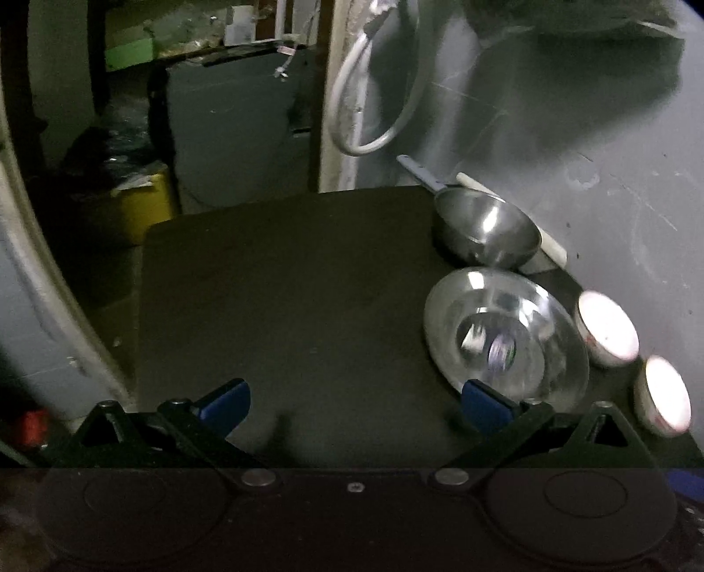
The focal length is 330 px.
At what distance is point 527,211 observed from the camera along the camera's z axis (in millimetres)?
423

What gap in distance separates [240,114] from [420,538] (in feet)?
3.325

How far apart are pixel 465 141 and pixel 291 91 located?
59.2 centimetres

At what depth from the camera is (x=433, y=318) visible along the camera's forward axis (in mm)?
263

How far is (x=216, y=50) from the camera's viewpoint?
1.201m

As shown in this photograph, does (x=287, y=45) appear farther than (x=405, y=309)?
Yes

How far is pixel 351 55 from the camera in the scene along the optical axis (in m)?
0.391

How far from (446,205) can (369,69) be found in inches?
15.66

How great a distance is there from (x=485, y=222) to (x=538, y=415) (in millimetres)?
321

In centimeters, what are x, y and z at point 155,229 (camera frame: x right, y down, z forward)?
(-24.2, -9.0, 33.8)

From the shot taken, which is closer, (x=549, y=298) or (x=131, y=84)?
(x=549, y=298)

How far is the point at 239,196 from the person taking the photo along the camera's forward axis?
3.313ft

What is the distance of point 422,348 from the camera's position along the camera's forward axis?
0.268m

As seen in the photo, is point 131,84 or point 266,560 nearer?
point 266,560

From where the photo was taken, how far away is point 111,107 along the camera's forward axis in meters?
1.074

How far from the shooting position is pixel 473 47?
389mm

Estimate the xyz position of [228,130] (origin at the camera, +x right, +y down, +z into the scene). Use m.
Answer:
(-0.375, -0.509, 0.821)

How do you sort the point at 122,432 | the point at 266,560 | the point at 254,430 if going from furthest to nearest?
the point at 254,430 > the point at 122,432 > the point at 266,560

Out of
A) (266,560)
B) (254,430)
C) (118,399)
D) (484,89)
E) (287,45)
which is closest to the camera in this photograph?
(266,560)

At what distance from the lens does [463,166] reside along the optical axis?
20.37 inches

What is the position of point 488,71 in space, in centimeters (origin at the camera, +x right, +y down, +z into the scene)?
(20.6, -36.3, 38.8)

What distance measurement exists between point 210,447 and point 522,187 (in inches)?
19.32

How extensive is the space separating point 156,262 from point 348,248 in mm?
209
